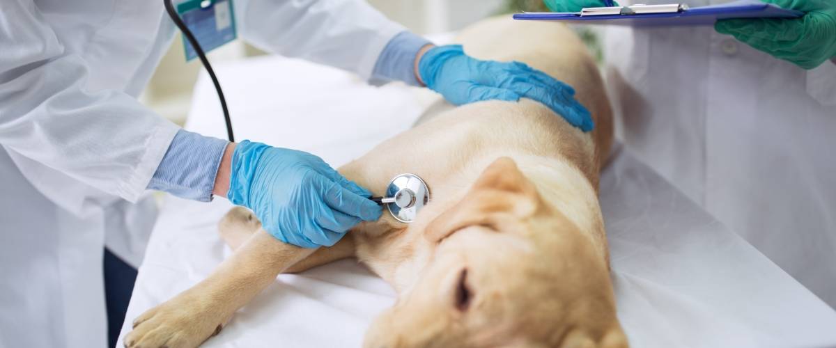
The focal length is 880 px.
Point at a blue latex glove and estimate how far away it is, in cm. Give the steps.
Position in the image: (497, 83)
Opposite edges: (418, 63), (589, 112)
Apparent size = √((589 - 418)² + (112 - 63)²) = 178 px
Actual size ≈ 21.1 cm
Distance = focal length × actual size / apparent size = 880 × 21.1 / 178 = 104.3 cm
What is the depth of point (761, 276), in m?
0.870
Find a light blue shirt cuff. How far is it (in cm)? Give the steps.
Position in the image: (189, 166)
Opposite edges: (166, 191), (216, 138)
Apparent size = √((216 - 166)² + (191 - 138)²) = 73 px
Actual size ≈ 7.2 cm
Distance = focal length × actual size / apparent size = 880 × 7.2 / 73 = 86.8 cm
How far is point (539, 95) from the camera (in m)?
1.005
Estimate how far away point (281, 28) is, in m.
1.145
